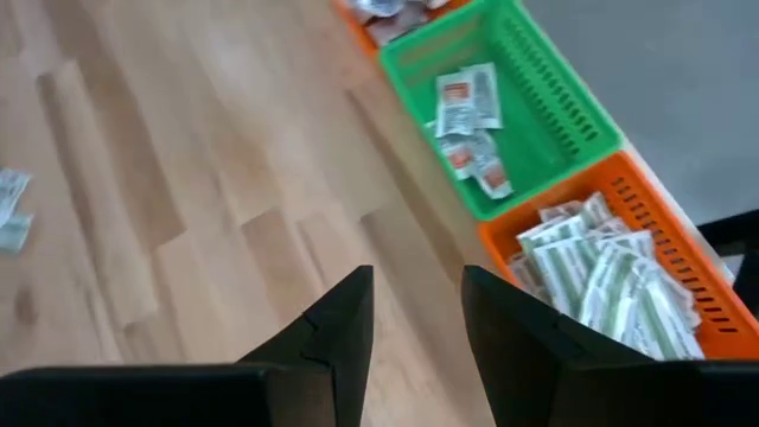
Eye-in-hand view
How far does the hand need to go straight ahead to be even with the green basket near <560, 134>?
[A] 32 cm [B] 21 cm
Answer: B
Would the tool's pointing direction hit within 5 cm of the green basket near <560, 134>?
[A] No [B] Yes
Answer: A
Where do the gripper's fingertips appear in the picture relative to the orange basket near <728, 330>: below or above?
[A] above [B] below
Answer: A
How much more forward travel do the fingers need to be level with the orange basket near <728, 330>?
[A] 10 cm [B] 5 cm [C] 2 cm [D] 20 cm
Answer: A
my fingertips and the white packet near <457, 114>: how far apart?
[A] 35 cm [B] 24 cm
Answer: B
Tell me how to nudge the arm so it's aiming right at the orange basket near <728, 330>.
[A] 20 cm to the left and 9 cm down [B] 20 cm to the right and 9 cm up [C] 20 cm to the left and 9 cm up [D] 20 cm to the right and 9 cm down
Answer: D
